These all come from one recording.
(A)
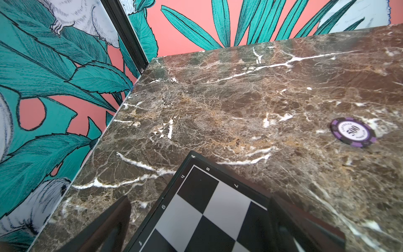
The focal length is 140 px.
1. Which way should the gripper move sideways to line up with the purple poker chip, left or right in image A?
right
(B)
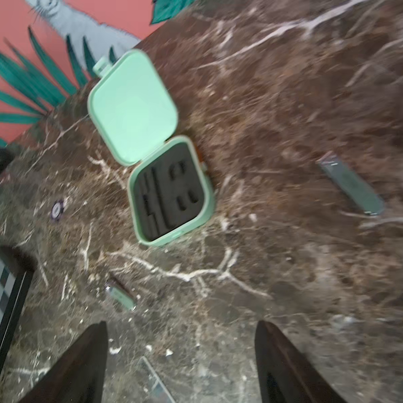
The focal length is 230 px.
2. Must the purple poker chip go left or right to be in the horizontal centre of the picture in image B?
right
